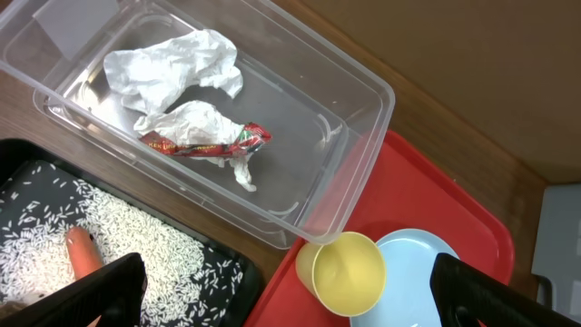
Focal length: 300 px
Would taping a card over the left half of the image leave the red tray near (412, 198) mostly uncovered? Yes.
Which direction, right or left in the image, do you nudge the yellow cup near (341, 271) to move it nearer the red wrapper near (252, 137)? Left.
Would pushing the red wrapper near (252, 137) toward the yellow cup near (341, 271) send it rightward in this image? Yes.
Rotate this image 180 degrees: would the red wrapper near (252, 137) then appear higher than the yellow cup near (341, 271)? No.
